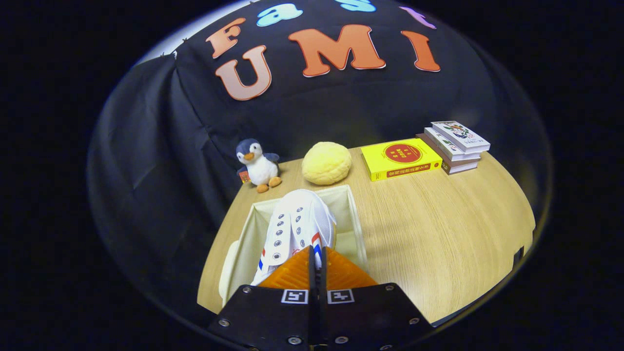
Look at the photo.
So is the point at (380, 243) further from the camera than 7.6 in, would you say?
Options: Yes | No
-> Yes
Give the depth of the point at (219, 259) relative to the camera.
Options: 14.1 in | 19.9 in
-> 14.1 in
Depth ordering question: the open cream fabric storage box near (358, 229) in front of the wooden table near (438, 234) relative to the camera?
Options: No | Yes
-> Yes
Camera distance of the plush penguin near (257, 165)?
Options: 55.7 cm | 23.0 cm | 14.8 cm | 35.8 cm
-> 55.7 cm
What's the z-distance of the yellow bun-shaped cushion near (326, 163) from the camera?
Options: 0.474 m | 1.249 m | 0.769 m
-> 0.474 m
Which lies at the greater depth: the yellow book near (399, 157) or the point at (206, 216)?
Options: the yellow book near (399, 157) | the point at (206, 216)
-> the point at (206, 216)
